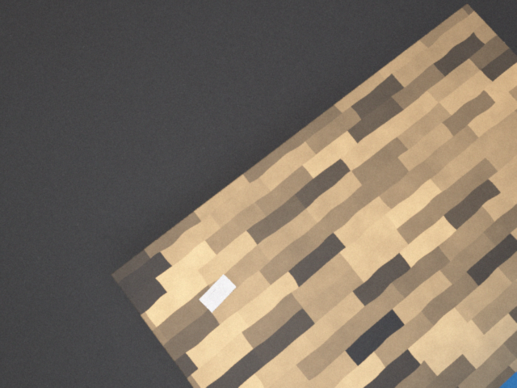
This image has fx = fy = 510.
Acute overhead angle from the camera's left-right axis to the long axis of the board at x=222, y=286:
46 deg
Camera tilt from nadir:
12 deg
